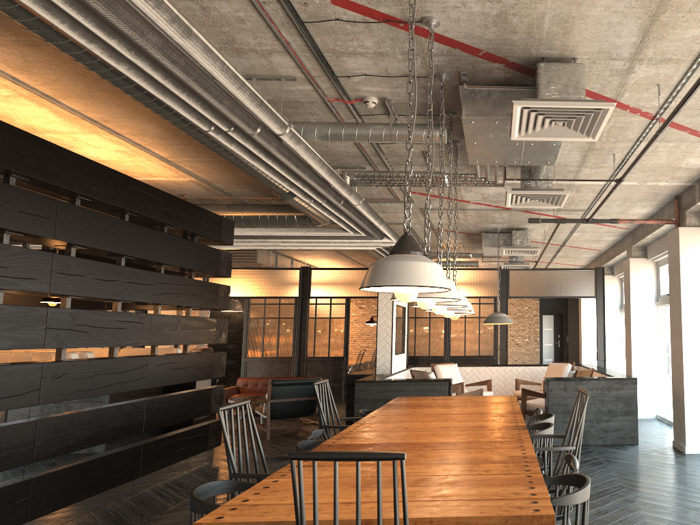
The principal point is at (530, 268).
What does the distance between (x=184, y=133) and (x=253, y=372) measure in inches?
332

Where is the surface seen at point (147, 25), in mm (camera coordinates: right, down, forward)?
(-1721, -1090, 2555)

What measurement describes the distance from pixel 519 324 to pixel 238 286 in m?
7.47

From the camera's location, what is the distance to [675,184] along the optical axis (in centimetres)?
658

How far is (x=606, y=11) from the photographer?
3.06 m

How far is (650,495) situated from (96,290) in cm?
482

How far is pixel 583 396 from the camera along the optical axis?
3585 mm

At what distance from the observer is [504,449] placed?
9.64 ft

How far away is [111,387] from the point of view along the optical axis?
4664 mm

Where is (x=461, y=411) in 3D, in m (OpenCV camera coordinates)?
(-0.53, 1.11, 4.42)

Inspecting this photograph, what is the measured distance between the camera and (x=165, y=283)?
5416mm

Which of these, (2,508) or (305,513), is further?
(2,508)

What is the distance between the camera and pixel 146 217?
518 centimetres

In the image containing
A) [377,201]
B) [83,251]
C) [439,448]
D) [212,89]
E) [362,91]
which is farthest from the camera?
[377,201]

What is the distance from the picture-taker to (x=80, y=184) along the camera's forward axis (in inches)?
169

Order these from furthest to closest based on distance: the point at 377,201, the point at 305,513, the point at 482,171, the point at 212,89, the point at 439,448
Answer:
the point at 377,201 > the point at 482,171 > the point at 212,89 > the point at 439,448 > the point at 305,513

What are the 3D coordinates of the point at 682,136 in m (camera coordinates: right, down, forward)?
(1.33, -1.16, 4.99)

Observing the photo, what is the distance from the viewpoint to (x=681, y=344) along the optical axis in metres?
6.77

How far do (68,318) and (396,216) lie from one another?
4.48m

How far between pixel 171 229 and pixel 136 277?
0.93 meters

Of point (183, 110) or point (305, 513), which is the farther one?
point (183, 110)

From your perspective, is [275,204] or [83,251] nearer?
[83,251]

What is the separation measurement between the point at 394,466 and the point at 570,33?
258 centimetres
